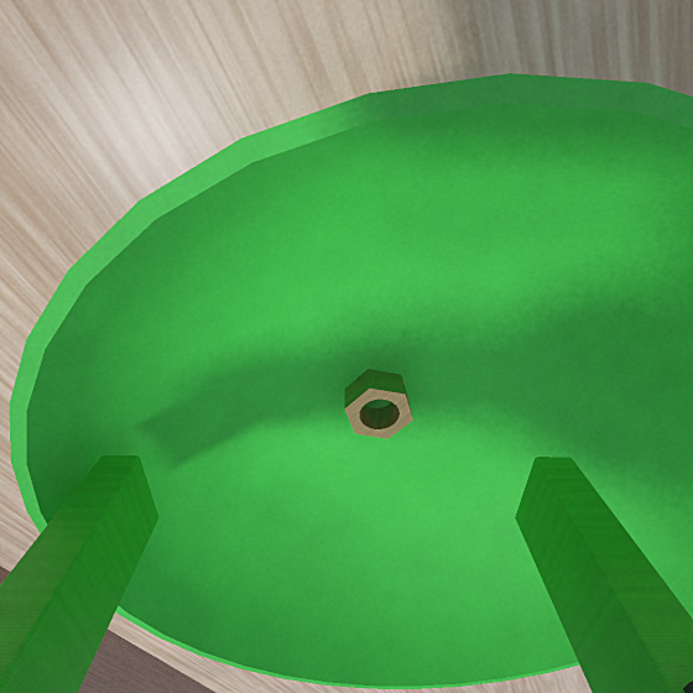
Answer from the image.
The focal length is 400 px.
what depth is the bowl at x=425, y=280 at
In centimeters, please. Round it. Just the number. 11
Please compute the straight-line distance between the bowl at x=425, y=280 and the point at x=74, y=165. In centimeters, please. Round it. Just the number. 9
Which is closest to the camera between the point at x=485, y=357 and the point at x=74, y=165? point at x=74, y=165
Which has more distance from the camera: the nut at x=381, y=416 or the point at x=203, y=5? nut at x=381, y=416
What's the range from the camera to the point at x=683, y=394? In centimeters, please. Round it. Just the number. 11
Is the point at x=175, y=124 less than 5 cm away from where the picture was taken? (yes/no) No.
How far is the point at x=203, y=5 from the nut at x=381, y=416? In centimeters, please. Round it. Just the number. 11
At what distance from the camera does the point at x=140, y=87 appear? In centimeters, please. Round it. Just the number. 9
